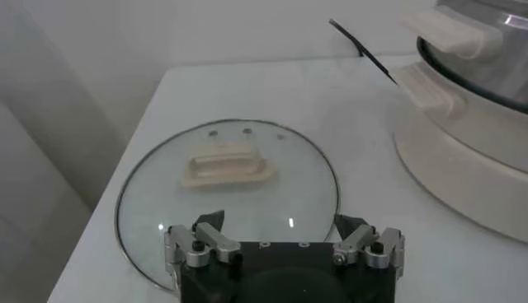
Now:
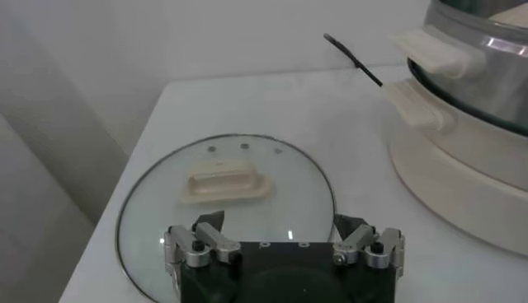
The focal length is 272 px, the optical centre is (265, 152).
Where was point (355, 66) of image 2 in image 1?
[360, 54]
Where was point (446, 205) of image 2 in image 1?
[452, 192]
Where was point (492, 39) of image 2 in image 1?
[510, 16]
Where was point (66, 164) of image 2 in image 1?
[64, 150]
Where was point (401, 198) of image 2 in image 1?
[405, 186]
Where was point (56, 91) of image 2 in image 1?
[54, 74]
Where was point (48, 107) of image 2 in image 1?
[46, 90]
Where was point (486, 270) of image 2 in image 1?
[491, 257]
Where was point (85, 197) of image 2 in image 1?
[83, 184]
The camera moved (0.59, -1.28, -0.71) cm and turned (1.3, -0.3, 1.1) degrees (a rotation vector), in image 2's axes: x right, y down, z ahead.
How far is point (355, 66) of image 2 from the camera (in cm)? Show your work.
Match in image 1: (360, 54)
Lens distortion: small
Corrected for the turn = (360, 54) rotated by (-1.3, 0.3, -1.1) degrees = (359, 59)
Parallax in y = 59 - 66 = -7 px, too small to triangulate
Depth by eye ≈ 65.0 cm
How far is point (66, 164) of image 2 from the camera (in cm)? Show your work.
Match in image 1: (64, 150)
Lens distortion: small
Corrected for the turn = (64, 150) rotated by (-1.3, 0.3, -1.1) degrees = (66, 160)
Parallax in y = 160 - 164 = -4 px, too small to triangulate
Depth by eye ≈ 77.0 cm
